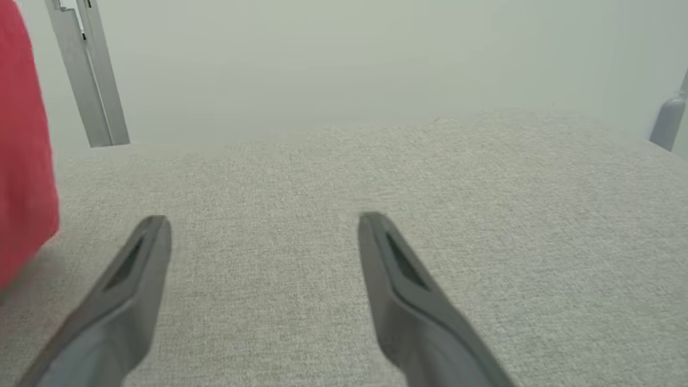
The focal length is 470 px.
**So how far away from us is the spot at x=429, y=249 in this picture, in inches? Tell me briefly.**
The distance from the camera to the spot at x=429, y=249 is 12.3 in.

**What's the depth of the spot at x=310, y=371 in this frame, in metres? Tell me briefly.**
From the viewpoint of this photo, the spot at x=310, y=371 is 0.231 m away.

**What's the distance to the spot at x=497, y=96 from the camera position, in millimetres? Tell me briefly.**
The estimated depth of the spot at x=497, y=96 from the camera is 859 mm.

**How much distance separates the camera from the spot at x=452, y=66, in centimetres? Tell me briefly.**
The distance between the lens and the spot at x=452, y=66 is 81.8 cm.

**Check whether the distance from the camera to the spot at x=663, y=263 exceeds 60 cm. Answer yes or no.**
no

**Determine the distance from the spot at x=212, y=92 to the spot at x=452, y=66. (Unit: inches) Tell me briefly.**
The spot at x=212, y=92 and the spot at x=452, y=66 sit about 15.6 in from each other.

